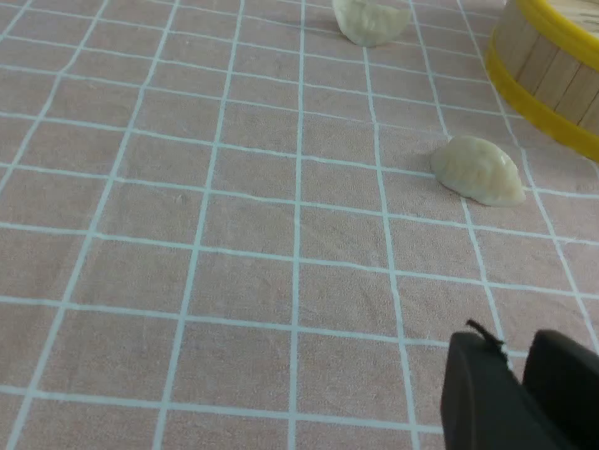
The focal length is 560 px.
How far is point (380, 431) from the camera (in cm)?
21.6
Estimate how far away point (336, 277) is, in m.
0.266
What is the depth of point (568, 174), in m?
0.356
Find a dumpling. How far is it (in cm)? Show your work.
Location: (473, 167)
Edges: (437, 149), (524, 192)
Size in the image = √((524 - 437)² + (192 - 149)²) = 97 px
True size ≈ 5.5 cm
Distance = focal length × true size / size in the image = 560 × 5.5 / 97 = 31.8 cm
